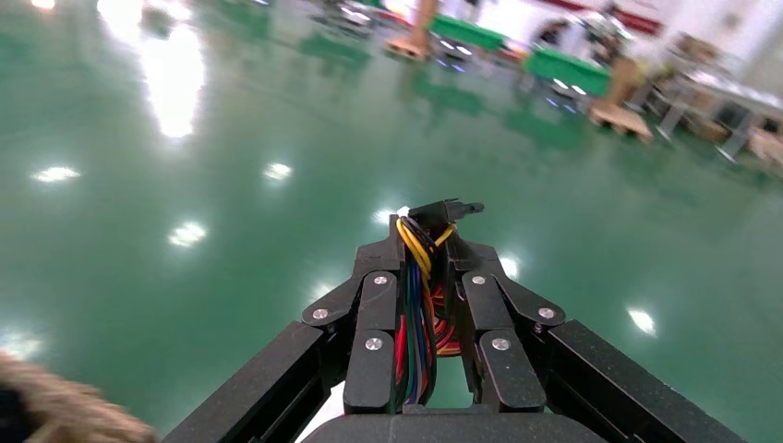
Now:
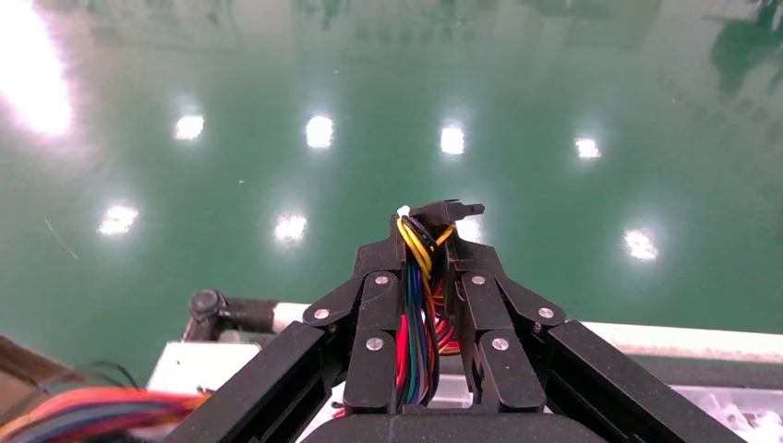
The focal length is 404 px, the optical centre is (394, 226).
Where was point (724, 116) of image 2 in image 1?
out of view
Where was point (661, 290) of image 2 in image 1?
out of view
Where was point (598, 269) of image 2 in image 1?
out of view
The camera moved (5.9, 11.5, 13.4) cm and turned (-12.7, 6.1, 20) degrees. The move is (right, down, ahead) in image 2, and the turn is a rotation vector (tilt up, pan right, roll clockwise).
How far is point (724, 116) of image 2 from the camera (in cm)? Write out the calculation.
Match in image 1: out of view, so can't triangulate
Depth: about 230.1 cm
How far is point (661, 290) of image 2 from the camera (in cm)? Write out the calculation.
Match in image 1: out of view, so can't triangulate
Depth: about 144.4 cm
